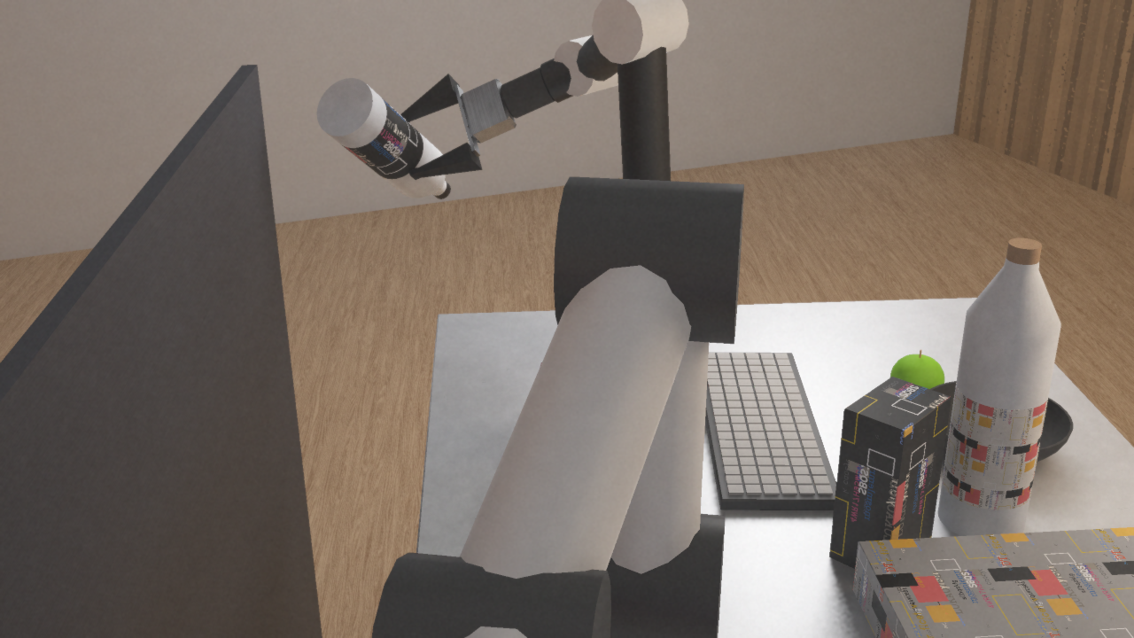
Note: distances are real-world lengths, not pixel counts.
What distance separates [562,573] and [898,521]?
58.4 cm

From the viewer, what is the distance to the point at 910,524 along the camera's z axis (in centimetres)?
118.6

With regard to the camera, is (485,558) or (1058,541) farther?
(1058,541)

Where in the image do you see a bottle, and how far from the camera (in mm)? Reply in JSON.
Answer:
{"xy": [379, 137], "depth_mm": 1702}

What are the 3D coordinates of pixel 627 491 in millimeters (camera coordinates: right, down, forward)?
(36, 103, 728)

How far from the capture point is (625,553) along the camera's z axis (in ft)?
2.836

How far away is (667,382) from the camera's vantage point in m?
0.766

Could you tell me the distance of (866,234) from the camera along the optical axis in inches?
153.43

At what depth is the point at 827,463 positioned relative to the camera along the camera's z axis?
1359 millimetres

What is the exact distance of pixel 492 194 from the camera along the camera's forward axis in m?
4.275

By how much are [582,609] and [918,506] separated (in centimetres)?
63.7

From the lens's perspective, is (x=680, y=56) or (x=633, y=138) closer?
(x=633, y=138)

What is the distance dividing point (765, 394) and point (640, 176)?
311 millimetres

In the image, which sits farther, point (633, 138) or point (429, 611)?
point (633, 138)

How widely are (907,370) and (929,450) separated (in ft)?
1.075

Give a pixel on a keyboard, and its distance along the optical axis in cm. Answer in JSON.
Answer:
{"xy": [765, 435], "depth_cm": 141.7}

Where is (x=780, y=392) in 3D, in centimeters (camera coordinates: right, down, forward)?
(26.6, 9.1, 150.8)

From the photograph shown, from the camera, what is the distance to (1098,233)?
3890 millimetres

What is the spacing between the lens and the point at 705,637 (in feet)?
2.827
